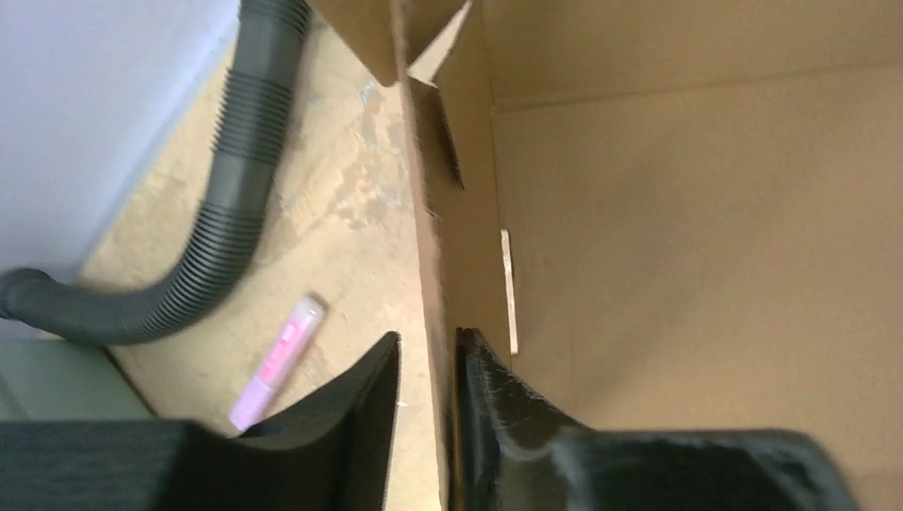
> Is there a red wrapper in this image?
No
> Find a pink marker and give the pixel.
(279, 362)
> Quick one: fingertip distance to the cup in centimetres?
Cup not visible
